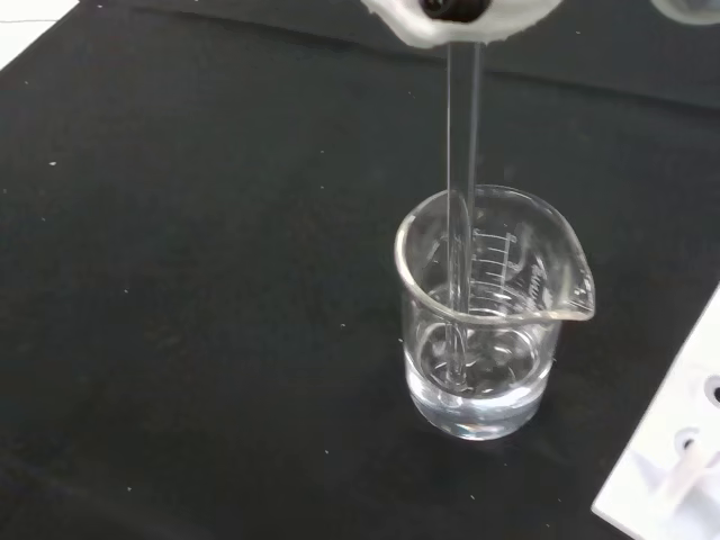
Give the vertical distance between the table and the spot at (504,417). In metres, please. Relative to the table, the height of the spot at (504,417) is 0.018 m.
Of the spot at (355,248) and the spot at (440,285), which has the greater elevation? Of the spot at (355,248) and the spot at (440,285), the spot at (440,285) is higher.
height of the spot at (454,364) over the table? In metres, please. Measured up from the table, the spot at (454,364) is at 0.060 m.
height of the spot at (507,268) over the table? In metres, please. The spot at (507,268) is 0.054 m above the table.
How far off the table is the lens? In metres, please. The lens's height over the table is 0.296 m.
